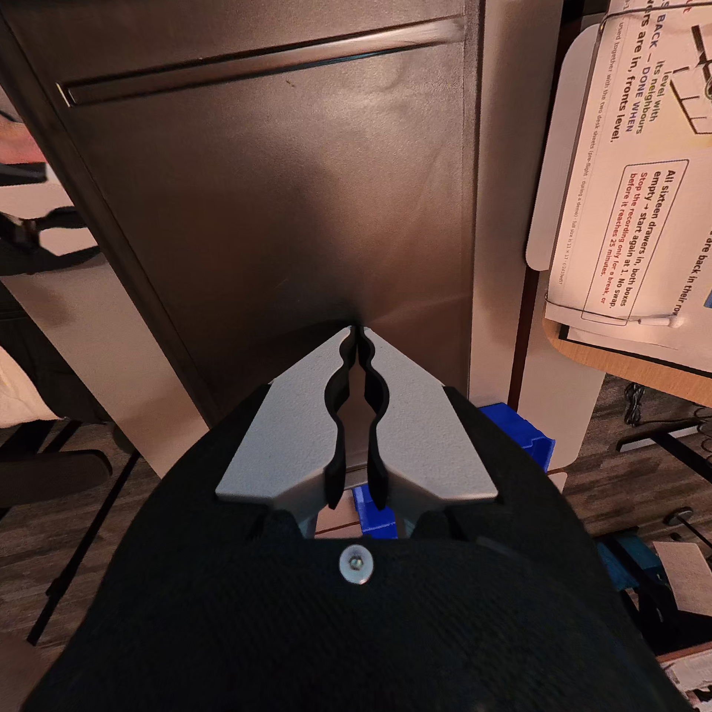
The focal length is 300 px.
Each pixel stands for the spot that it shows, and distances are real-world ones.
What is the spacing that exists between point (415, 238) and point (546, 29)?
0.315 meters

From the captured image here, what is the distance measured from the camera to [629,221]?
234 millimetres

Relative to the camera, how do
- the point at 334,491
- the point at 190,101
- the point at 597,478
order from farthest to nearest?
the point at 597,478, the point at 190,101, the point at 334,491

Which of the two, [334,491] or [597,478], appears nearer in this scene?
[334,491]

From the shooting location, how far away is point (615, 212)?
0.775 feet

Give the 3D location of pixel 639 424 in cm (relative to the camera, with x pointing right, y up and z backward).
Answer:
(176.2, -42.4, -185.9)

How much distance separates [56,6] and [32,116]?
1.23 inches

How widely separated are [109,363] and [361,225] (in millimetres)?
383

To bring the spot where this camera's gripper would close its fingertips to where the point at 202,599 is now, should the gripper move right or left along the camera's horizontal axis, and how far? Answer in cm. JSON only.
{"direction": "left", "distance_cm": 2.3}

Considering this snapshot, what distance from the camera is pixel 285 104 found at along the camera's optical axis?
10.5 centimetres

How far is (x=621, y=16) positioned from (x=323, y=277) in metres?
0.262

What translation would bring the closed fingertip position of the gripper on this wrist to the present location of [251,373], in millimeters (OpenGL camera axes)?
(-55, -23, -3)

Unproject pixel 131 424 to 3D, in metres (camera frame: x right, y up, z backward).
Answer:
(-0.308, -0.094, -0.409)

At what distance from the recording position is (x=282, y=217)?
12.2cm

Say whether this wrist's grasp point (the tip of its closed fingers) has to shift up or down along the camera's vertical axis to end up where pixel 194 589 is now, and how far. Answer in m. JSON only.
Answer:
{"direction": "down", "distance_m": 0.051}

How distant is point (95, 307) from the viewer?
1.070 feet

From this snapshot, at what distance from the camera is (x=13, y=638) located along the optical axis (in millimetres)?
323

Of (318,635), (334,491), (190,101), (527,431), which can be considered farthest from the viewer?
(527,431)

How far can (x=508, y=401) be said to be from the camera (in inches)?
20.47

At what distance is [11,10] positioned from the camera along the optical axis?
8.4cm

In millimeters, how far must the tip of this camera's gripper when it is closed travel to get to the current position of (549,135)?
338

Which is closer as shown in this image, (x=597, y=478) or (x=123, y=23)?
(x=123, y=23)

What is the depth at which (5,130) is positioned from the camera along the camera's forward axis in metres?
0.186

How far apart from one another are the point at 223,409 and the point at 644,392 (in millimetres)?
2341

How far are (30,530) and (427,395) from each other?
2.300 meters

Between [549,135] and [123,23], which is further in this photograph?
[549,135]

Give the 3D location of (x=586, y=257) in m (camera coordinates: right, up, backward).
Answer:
(0.200, 0.085, -0.259)
